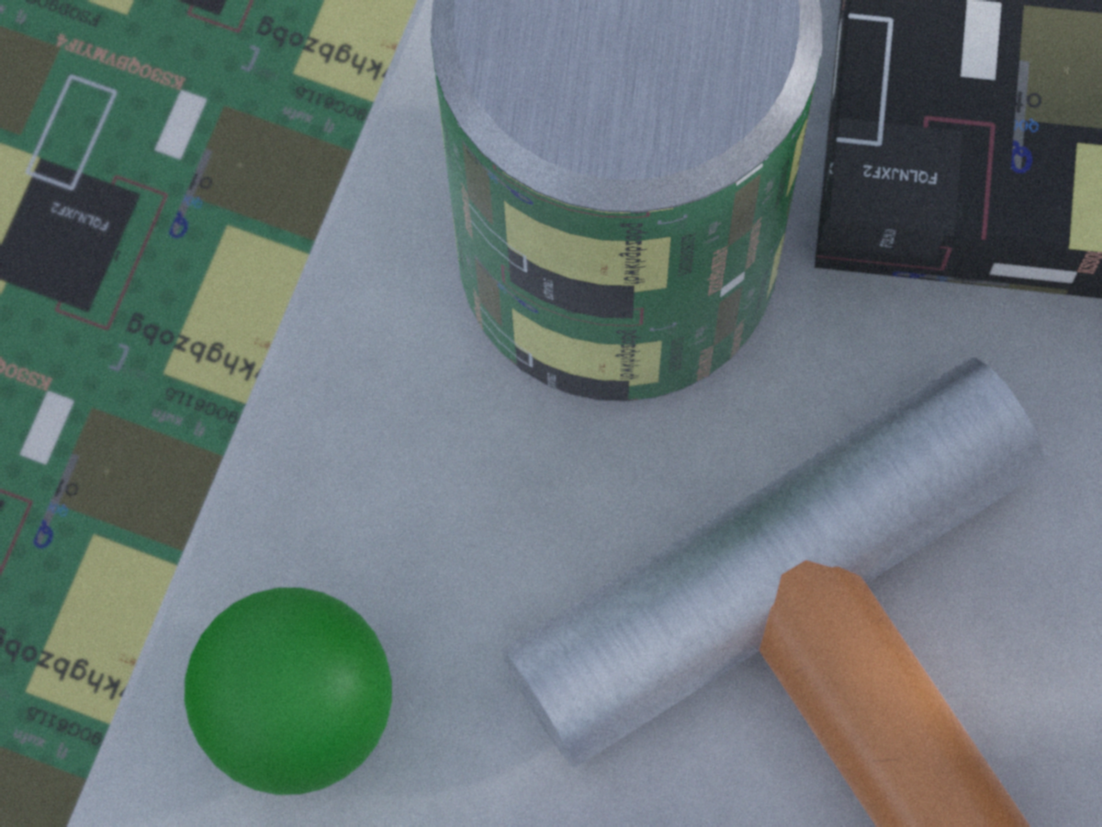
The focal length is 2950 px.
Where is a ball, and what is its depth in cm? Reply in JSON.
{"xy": [287, 691], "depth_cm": 54.6}
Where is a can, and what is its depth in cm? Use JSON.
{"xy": [622, 177], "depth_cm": 48.6}
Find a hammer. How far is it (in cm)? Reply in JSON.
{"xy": [807, 606], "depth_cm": 56.4}
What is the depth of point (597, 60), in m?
0.49
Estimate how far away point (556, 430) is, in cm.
60.1
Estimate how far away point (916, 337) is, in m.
0.60
